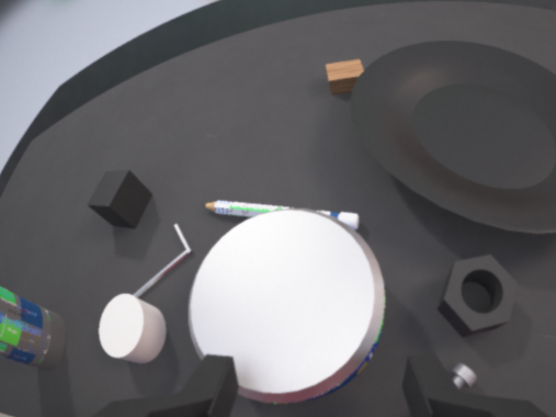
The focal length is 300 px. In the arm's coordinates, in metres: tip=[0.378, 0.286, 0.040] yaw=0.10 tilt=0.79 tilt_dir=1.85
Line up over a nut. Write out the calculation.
Nut: at (492, 284)
Where the gripper would land, going straight down: (320, 375)
Error right in the picture ≈ 0.078 m
Error up in the picture ≈ 0.036 m
Picture right, in the arm's axes = (cos(yaw), sin(yaw)) = (cos(0.10), sin(0.10)) = (0.995, 0.100)
Picture up, in the arm's axes = (-sin(yaw), cos(yaw)) = (-0.100, 0.995)
Move = error right × picture right + error up × picture up = 0.078 × (0.995, 0.100) + 0.036 × (-0.100, 0.995) = (0.074, 0.044) m
Target = tip + move = (0.378, 0.286) + (0.074, 0.044) = (0.452, 0.330) m
Distance to move = √(0.074² + 0.044²) = 0.086 m
Lined up to begin with (within 0.02 m)? 0.086 ≥ 0.02, so no
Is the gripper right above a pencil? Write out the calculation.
Pencil: at (256, 210)
Where the gripper would land, going straight down: (320, 375)
Error right in the picture ≈ -0.042 m
Error up in the picture ≈ 0.092 m
Picture right, in the arm's axes = (cos(yaw), sin(yaw)) = (cos(0.10), sin(0.10)) = (0.995, 0.100)
Picture up, in the arm's axes = (-sin(yaw), cos(yaw)) = (-0.100, 0.995)
Move = error right × picture right + error up × picture up = -0.042 × (0.995, 0.100) + 0.092 × (-0.100, 0.995) = (-0.051, 0.087) m
Target = tip + move = (0.378, 0.286) + (-0.051, 0.087) = (0.327, 0.373) m
Distance to move = √((-0.051)² + 0.087²) = 0.101 m
Lined up (within 0.02 m)? 0.101 ≥ 0.02, so no
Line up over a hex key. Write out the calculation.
Hex key: at (170, 266)
Where the gripper would land, going straight down: (320, 375)
Error right in the picture ≈ -0.099 m
Error up in the picture ≈ 0.061 m
Picture right, in the arm's axes = (cos(yaw), sin(yaw)) = (cos(0.10), sin(0.10)) = (0.995, 0.100)
Picture up, in the arm's axes = (-sin(yaw), cos(yaw)) = (-0.100, 0.995)
Move = error right × picture right + error up × picture up = -0.099 × (0.995, 0.100) + 0.061 × (-0.100, 0.995) = (-0.105, 0.051) m
Target = tip + move = (0.378, 0.286) + (-0.105, 0.051) = (0.273, 0.337) m
Distance to move = √((-0.105)² + 0.051²) = 0.117 m
Lined up to begin with (within 0.02 m)? 0.117 ≥ 0.02, so no
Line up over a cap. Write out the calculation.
Cap: at (132, 329)
Where the gripper would land, going straight down: (320, 375)
Error right in the picture ≈ -0.104 m
Error up in the picture ≈ 0.016 m
Picture right, in the arm's axes = (cos(yaw), sin(yaw)) = (cos(0.10), sin(0.10)) = (0.995, 0.100)
Picture up, in the arm's axes = (-sin(yaw), cos(yaw)) = (-0.100, 0.995)
Move = error right × picture right + error up × picture up = -0.104 × (0.995, 0.100) + 0.016 × (-0.100, 0.995) = (-0.105, 0.006) m
Target = tip + move = (0.378, 0.286) + (-0.105, 0.006) = (0.273, 0.292) m
Distance to move = √((-0.105)² + 0.006²) = 0.105 m
Lined up to begin with (within 0.02 m)? 0.105 ≥ 0.02, so no
